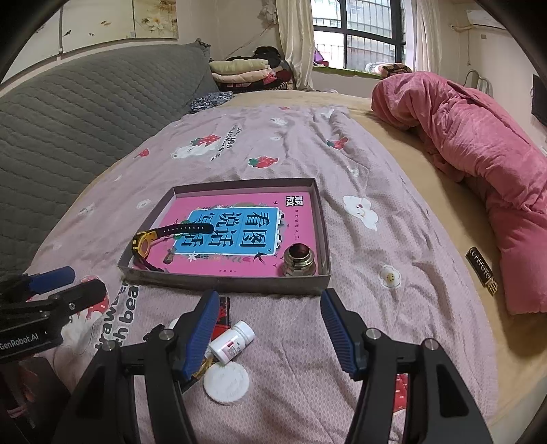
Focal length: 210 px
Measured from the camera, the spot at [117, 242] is 0.330 metres away.
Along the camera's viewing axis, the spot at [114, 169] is 0.557 metres out.
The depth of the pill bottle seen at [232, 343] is 0.188 metres.
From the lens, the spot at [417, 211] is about 0.339 metres away.
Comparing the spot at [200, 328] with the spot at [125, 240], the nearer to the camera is the spot at [200, 328].
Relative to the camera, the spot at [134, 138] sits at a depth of 0.733 metres.
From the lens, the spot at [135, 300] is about 0.251 metres away.
